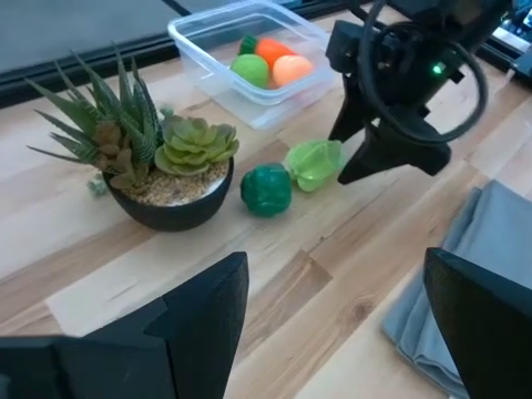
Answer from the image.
Tell me how far into the scene the dark-green toy pepper sits, measured from the camera. A rough figure will do. Write numbers in words.
thirteen inches
How far should the jaws open to grab the dark-green toy pepper? A rough figure will do. Write numbers in words.
two inches
